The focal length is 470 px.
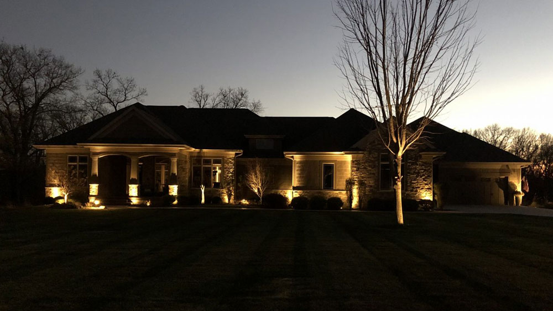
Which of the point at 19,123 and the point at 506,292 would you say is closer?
the point at 506,292

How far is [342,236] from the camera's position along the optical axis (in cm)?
1417

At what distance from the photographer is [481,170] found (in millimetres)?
30766

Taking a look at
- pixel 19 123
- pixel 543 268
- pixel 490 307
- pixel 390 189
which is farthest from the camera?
pixel 19 123

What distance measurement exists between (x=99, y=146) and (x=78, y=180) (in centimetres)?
320

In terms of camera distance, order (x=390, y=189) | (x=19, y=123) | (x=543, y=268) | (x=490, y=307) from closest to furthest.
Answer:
(x=490, y=307) < (x=543, y=268) < (x=390, y=189) < (x=19, y=123)

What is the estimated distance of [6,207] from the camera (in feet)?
85.8

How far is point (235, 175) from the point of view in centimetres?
3044

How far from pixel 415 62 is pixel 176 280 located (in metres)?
10.7

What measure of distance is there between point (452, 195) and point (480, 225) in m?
14.0

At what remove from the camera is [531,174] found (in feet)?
153

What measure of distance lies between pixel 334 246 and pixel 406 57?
6.87 metres

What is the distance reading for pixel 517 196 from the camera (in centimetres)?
3036

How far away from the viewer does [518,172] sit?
3056 cm

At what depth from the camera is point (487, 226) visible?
56.7 ft

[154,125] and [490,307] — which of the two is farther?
[154,125]

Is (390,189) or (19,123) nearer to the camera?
(390,189)

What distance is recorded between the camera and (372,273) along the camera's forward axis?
8539 mm

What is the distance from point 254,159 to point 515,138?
166 feet

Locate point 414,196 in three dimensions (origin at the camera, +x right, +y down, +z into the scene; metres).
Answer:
(7.72, 2.29, 26.34)

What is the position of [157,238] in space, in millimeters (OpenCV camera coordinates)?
(-3326, 2326, 13203)

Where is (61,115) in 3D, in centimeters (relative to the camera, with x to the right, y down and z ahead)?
(-1745, -328, 3825)

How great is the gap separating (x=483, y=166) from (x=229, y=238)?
23.0 meters
